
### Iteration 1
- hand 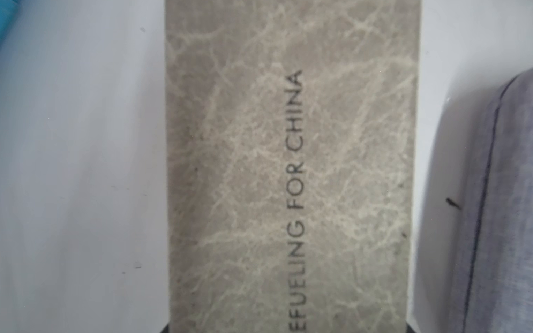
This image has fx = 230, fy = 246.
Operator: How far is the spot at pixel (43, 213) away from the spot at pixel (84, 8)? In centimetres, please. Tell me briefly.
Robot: Somewhere around 13.1cm.
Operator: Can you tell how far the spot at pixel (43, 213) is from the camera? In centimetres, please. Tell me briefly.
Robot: Roughly 17.2cm from the viewpoint.
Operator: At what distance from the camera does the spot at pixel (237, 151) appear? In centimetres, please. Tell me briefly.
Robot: Around 6.3cm.

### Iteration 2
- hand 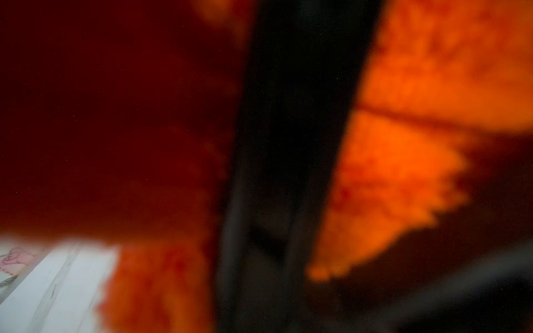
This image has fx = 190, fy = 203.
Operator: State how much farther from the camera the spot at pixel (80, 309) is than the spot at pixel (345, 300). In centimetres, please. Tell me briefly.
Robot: Something like 24.9cm.
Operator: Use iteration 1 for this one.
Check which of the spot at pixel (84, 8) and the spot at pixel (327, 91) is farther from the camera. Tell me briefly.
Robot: The spot at pixel (84, 8) is further away.
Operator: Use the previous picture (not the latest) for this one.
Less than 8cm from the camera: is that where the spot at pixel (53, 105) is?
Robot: no

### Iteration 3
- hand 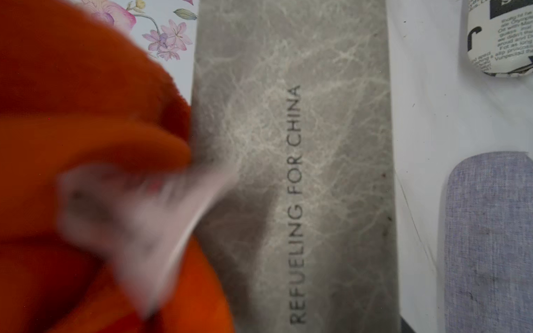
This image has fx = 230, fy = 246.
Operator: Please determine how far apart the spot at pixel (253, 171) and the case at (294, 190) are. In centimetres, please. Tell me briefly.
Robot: I get 1.4cm.
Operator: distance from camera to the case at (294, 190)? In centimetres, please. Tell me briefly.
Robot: The camera is 7.2cm from the case at (294, 190).
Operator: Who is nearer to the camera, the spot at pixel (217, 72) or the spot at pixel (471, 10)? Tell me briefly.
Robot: The spot at pixel (217, 72) is closer to the camera.
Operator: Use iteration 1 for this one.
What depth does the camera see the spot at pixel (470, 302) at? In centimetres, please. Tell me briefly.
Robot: Maybe 10.1cm.
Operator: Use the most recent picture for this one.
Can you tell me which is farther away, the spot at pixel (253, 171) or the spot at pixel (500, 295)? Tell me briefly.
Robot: The spot at pixel (500, 295) is the more distant one.
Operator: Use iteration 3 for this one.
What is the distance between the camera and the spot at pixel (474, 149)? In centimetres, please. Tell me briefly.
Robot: It's roughly 19.6cm from the lens.
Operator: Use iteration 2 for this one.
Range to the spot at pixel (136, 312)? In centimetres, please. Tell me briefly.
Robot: The spot at pixel (136, 312) sits about 7.6cm away.
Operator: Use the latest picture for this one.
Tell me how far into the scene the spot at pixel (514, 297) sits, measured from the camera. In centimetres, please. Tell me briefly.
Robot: It's roughly 13.3cm from the lens.
